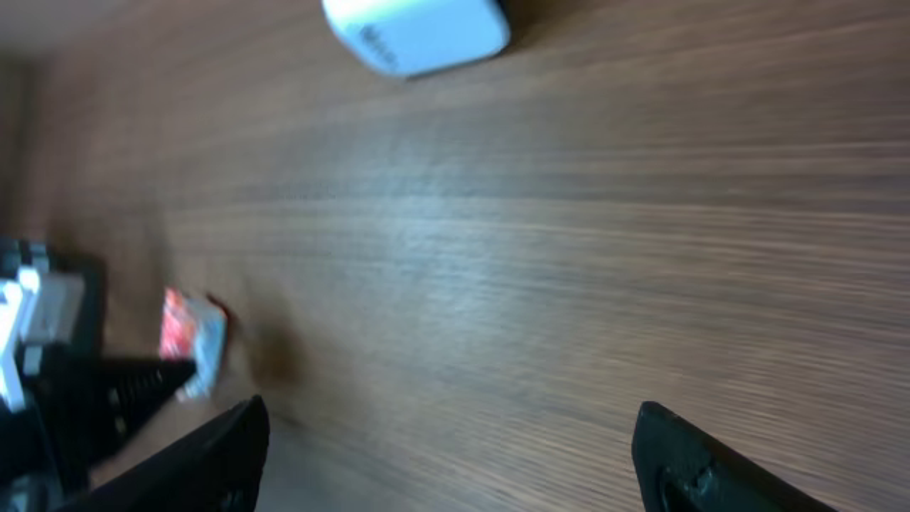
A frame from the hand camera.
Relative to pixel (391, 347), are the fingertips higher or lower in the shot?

lower

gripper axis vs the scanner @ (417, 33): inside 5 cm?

nope

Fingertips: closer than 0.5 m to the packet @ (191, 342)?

yep

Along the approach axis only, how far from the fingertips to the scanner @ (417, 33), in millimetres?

192 mm

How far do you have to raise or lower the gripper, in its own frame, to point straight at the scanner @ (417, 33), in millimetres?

77 mm up

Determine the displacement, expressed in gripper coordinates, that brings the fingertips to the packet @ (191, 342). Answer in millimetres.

200 mm left / 135 mm down / 218 mm forward

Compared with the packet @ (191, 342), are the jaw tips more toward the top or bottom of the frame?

bottom

